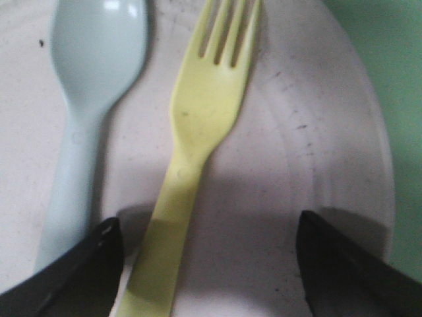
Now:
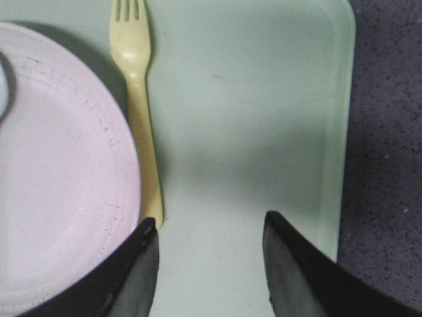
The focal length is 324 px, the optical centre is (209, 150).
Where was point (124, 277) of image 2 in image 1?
on the gripper
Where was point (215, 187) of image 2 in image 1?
out of view
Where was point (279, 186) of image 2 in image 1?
out of view
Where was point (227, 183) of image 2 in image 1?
out of view
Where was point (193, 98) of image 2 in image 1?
out of view
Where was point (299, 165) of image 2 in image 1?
out of view
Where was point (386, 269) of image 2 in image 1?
out of view
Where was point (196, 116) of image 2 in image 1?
out of view
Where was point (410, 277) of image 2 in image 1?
out of view
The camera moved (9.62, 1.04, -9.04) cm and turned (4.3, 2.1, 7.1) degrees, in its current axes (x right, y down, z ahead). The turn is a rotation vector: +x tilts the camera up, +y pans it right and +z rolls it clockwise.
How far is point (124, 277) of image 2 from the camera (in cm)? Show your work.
Match in image 1: it moves with the camera, so can't triangulate
Depth ≈ 7.6 cm
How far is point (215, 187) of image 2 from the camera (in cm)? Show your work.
Match in image 1: out of view, so can't triangulate
Depth ≈ 21.5 cm
